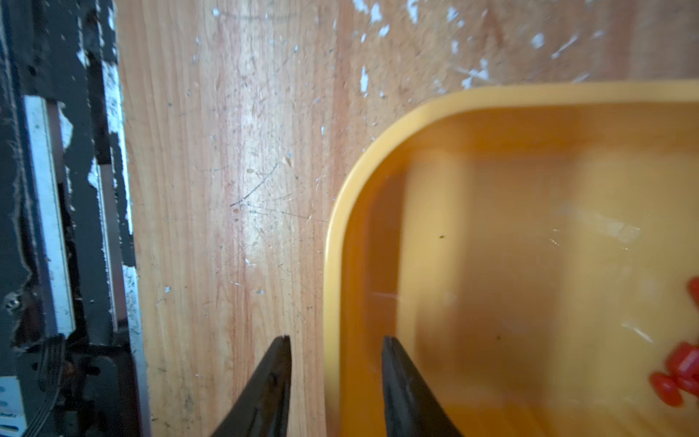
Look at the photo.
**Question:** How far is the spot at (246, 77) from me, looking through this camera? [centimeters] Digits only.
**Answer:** 13.3

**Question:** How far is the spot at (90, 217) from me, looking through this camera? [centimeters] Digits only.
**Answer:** 14.8

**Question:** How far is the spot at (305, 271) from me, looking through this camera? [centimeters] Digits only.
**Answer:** 14.7

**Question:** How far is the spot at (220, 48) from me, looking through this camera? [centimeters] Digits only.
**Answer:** 13.2

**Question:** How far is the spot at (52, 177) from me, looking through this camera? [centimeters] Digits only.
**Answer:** 14.5

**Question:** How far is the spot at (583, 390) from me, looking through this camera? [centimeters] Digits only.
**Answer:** 13.9

